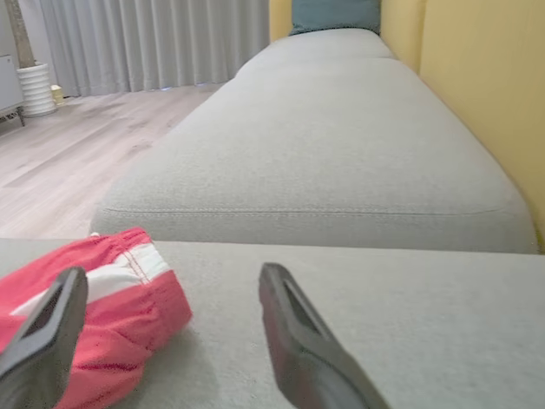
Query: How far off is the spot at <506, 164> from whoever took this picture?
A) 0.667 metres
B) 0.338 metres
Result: A) 0.667 metres
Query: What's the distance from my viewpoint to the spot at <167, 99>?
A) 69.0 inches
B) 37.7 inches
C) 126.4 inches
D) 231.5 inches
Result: C) 126.4 inches
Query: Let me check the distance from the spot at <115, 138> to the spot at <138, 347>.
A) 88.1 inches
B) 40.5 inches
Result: A) 88.1 inches
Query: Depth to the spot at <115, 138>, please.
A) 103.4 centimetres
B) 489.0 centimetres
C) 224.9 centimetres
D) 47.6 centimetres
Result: C) 224.9 centimetres
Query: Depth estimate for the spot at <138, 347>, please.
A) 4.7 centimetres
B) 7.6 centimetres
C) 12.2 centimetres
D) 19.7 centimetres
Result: D) 19.7 centimetres
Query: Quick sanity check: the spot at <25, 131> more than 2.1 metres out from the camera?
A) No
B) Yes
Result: B) Yes
